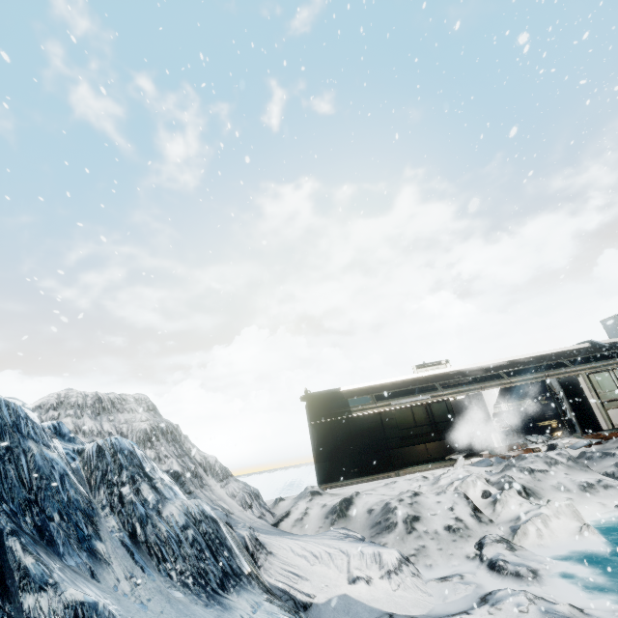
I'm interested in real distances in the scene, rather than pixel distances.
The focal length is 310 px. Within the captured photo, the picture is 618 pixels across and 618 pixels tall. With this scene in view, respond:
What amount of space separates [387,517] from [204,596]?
627cm

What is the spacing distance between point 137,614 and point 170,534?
1348 mm

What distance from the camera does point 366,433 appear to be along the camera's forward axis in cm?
1517

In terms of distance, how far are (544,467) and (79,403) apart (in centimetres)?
1544

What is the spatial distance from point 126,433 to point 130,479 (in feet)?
14.6

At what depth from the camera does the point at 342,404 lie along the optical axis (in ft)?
54.5

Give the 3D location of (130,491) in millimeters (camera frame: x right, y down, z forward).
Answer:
(-3194, 3263, 5539)

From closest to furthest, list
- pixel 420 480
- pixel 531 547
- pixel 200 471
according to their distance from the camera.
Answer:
pixel 531 547
pixel 200 471
pixel 420 480

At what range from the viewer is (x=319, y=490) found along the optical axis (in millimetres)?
11945

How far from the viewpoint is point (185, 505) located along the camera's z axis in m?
5.62

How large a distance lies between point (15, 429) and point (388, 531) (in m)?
8.94

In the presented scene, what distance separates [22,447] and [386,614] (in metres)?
6.89

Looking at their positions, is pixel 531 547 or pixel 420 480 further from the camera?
pixel 420 480

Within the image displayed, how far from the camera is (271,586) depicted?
5.85 metres

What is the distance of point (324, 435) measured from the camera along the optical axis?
15219mm

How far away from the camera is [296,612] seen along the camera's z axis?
4711mm

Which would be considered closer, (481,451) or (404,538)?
(404,538)

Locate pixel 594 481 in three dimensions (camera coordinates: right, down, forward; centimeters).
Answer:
(878, 530, 951)

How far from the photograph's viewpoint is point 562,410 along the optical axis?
14688mm

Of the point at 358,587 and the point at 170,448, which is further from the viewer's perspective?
the point at 170,448

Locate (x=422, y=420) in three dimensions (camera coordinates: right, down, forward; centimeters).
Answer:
(561, 551, 1527)

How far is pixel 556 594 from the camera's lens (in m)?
5.51

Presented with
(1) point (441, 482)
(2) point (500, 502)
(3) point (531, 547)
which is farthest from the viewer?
(1) point (441, 482)
